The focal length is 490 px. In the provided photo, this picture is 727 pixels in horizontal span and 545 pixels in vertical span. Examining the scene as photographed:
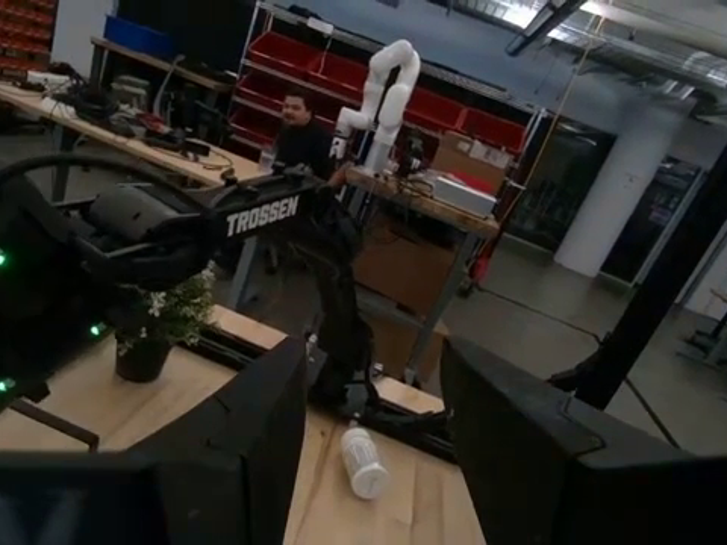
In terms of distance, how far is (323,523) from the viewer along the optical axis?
59.4 centimetres

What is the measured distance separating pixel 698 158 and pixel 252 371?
6.843m

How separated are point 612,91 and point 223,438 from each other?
649.0 centimetres

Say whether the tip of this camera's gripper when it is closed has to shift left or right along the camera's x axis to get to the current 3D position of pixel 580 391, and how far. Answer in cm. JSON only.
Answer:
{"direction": "right", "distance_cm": 31.6}

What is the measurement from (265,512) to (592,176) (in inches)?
254.11

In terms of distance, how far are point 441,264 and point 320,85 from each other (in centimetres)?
282.5

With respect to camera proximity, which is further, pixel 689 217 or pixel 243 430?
pixel 689 217

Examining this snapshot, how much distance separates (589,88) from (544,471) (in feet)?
20.985

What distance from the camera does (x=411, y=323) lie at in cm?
268.0

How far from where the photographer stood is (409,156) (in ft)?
8.969

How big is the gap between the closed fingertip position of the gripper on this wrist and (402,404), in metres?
0.826

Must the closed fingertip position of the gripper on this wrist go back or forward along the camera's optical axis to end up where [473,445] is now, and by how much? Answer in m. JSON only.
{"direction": "back", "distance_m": 0.020}

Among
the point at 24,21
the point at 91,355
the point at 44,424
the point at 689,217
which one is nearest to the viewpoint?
the point at 44,424

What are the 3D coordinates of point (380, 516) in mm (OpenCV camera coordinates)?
(22, 322, 641)

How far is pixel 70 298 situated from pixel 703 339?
6665mm

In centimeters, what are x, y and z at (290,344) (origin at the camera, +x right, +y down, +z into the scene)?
(-1.5, 1.4, 9.7)

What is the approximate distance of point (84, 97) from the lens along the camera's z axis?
8.092 feet

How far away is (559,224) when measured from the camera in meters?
6.009

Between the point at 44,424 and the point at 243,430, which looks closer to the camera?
the point at 243,430

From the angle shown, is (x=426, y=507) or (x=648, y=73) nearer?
(x=426, y=507)

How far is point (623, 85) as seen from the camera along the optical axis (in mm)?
5548

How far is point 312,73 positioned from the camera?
4.669m

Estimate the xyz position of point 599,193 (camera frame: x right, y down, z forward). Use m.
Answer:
(2.718, -0.921, 5.827)

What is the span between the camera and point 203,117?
297.1 centimetres

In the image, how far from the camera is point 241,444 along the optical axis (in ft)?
0.195

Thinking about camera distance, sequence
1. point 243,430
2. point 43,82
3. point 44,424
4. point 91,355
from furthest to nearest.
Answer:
1. point 43,82
2. point 91,355
3. point 44,424
4. point 243,430

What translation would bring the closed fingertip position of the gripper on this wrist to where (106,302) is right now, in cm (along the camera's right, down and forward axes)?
(-16.6, -0.2, 18.9)
